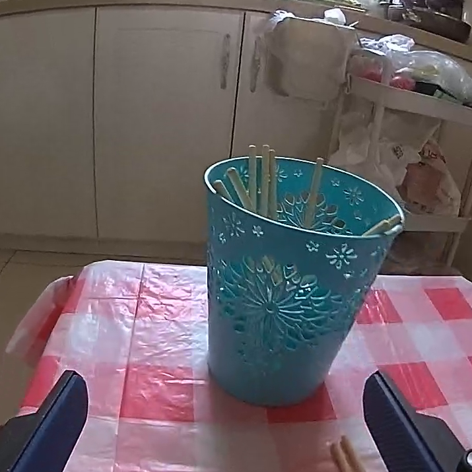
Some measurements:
Work out how far the white trolley at (424, 123) is from the camera's viewpoint. Tell me briefly. Answer: It's roughly 30.0 inches from the lens.
